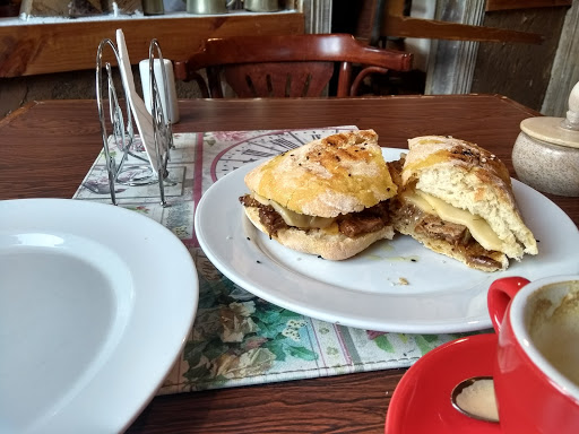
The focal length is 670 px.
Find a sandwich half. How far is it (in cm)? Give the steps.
Pixel: (323, 196)
Opposite edges: (244, 208), (395, 184)
Size in pixels = sqrt((395 - 244)^2 + (208 - 184)^2) = 153 px
Physical size: about 10.4 cm
Distance from the camera = focal length * physical size / size in pixels = 670 * 10.4 / 153 = 45.5 cm
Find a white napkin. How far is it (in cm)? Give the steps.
Pixel: (137, 102)
Opposite edges: (117, 29), (157, 171)
Size in pixels = sqrt((157 - 117)^2 + (171 - 29)^2) = 148 px
Physical size: about 11.3 cm
Distance from the camera = focal length * physical size / size in pixels = 670 * 11.3 / 148 = 51.2 cm
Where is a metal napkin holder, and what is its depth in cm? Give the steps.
Pixel: (128, 129)
Opposite edges: (109, 38), (163, 206)
Size in pixels = sqrt((163 - 109)^2 + (206 - 38)^2) = 176 px
Physical size: about 15.0 cm
Distance from the camera = focal length * physical size / size in pixels = 670 * 15.0 / 176 = 57.1 cm
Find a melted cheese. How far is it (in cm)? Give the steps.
Pixel: (458, 218)
Opposite edges: (411, 193), (501, 243)
Size in pixels = sqrt((501 - 411)^2 + (243 - 193)^2) = 103 px
Physical size: about 7.1 cm
Distance from the camera = focal length * physical size / size in pixels = 670 * 7.1 / 103 = 46.2 cm
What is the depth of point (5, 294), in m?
0.39
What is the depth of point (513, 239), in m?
0.43
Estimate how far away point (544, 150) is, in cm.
50.9
